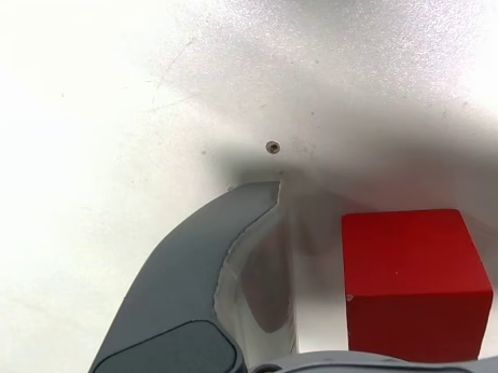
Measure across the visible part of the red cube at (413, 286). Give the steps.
Actual size ≈ 3.9 cm
Edge pixels: (345, 290), (490, 283)
Apparent size = √((490 - 345)² + (290 - 283)²) = 145 px
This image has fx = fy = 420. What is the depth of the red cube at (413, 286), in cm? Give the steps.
Distance = focal length · actual size / apparent size = 420 · 3.9 / 145 = 11.3 cm
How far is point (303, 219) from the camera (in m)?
0.15
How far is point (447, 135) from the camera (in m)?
0.13
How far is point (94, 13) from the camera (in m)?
0.12
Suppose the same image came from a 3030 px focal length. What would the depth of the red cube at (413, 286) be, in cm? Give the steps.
Distance = focal length · actual size / apparent size = 3030 · 3.9 / 145 = 81.5 cm
